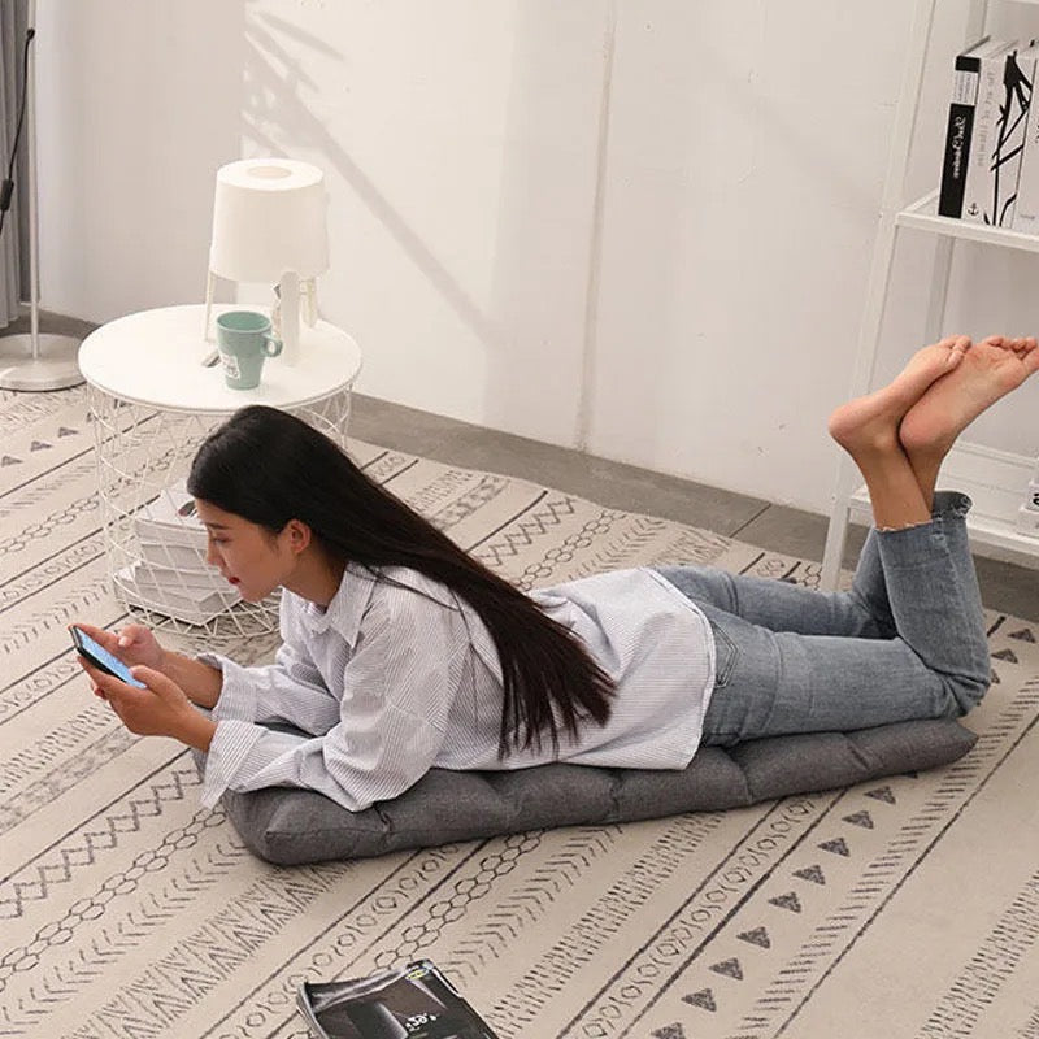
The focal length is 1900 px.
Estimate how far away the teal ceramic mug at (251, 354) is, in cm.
274.6
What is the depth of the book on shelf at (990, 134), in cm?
274.6
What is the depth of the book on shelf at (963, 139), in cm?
275.6
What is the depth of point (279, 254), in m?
2.82
